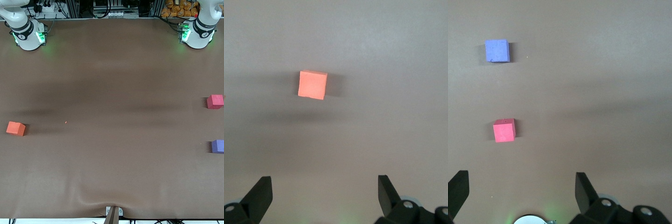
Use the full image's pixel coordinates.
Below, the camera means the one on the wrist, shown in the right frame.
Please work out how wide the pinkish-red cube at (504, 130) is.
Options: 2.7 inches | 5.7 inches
2.7 inches

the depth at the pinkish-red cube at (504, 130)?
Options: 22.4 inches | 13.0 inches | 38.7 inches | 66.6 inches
22.4 inches

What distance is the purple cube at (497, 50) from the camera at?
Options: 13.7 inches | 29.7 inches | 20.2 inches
20.2 inches

